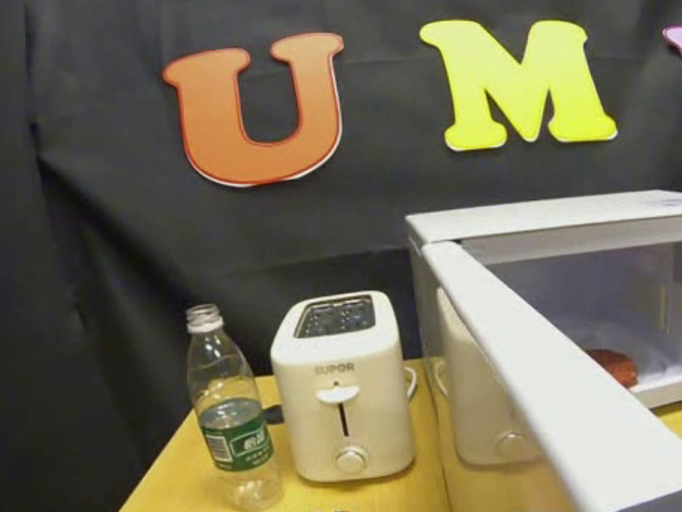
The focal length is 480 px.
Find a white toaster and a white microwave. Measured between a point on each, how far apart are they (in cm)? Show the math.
White toaster: at (347, 388), depth ~ 39.0 cm
White microwave: at (639, 276), depth ~ 50.0 cm
Offset in the image plane ~ 38.1 cm
Depth offset = 50.0 - 39.0 = 11.0 cm
Distance = sqrt(offset in the image plane**2 + depth offset**2) = sqrt(38.1**2 + 11.0**2) = 39.7 cm
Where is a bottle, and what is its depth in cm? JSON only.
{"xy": [220, 385], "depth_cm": 36.7}
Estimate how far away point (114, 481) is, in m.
0.74
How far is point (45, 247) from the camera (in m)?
0.66
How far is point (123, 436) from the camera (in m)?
0.77
